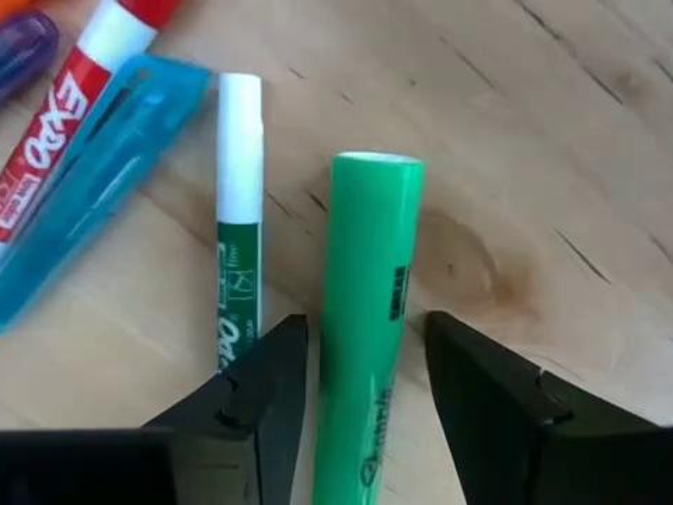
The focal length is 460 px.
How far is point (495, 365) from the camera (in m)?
0.076
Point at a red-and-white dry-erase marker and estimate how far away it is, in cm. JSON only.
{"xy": [38, 147], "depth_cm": 9.0}
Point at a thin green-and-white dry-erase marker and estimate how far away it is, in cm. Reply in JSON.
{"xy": [239, 211], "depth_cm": 9.4}
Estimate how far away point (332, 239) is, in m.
0.091
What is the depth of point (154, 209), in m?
0.099
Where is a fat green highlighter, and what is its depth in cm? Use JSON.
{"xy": [365, 309], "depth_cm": 9.1}
